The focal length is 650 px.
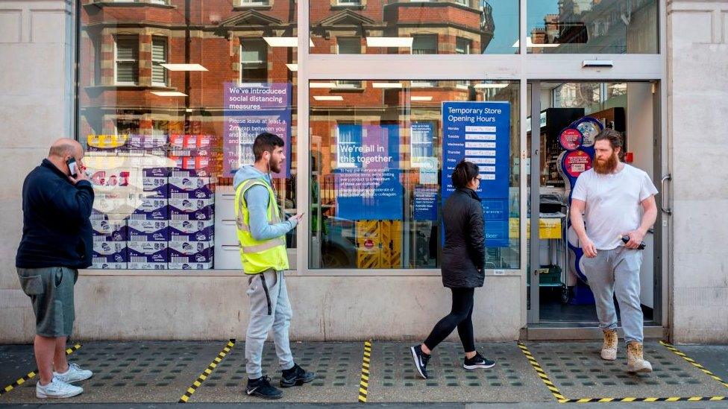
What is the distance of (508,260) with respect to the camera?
6.70 meters

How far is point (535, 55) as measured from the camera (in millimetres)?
6648

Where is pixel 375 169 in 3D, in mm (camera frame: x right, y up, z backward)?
(122, 371, -6848)

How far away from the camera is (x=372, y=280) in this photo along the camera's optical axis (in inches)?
259

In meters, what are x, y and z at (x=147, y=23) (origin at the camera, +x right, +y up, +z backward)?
(-2.35, 1.97, -7.02)

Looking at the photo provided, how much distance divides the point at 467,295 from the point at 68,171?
11.0ft

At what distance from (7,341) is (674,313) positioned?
6.70 meters

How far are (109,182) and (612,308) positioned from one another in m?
5.24

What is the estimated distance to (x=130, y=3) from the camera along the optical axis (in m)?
6.98

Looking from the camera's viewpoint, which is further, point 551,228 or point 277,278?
point 551,228

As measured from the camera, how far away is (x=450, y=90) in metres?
6.77

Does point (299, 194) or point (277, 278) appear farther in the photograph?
point (299, 194)

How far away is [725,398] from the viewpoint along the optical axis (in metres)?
4.91

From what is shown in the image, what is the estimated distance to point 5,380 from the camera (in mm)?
5438

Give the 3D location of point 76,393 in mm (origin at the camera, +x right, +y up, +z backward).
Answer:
(-2240, -1476, -5039)

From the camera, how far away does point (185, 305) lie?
6594mm

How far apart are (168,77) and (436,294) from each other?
3.70 meters

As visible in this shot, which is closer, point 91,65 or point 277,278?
point 277,278

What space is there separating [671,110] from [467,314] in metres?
3.05

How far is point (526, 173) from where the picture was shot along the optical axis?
669 cm

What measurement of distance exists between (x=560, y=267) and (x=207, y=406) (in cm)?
460
